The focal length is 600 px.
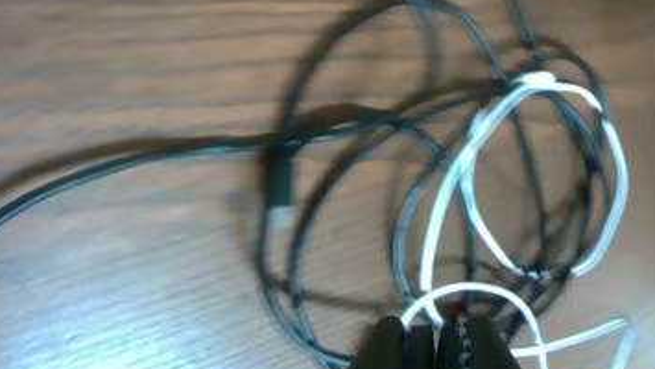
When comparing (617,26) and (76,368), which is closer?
(76,368)

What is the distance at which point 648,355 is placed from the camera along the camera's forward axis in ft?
1.291

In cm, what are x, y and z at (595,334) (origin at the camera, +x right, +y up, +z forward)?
(17.0, -9.7, 36.6)

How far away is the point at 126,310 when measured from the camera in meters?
0.245

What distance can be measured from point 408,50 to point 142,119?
12.4 cm

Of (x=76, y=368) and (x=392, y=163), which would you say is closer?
(x=76, y=368)

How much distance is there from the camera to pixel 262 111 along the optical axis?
25.9cm

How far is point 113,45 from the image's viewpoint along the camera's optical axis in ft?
0.764

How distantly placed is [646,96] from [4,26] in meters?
0.353

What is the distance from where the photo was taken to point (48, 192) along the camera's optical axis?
0.228 metres

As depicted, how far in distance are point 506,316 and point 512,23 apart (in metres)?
0.164

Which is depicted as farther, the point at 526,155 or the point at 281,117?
the point at 526,155

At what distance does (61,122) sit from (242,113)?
0.064 m

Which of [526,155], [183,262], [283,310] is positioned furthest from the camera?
[526,155]

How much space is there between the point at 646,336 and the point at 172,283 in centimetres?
31.9

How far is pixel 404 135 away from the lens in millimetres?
290

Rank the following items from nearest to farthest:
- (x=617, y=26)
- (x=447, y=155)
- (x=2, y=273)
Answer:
(x=2, y=273) < (x=447, y=155) < (x=617, y=26)

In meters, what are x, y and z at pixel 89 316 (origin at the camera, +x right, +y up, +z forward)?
(-0.084, -0.047, 0.240)

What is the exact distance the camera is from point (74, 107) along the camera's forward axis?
0.754 feet

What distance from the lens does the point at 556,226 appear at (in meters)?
0.341

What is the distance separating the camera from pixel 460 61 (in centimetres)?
30.1

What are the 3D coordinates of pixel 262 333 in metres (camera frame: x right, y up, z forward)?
(-0.026, -0.063, 0.269)
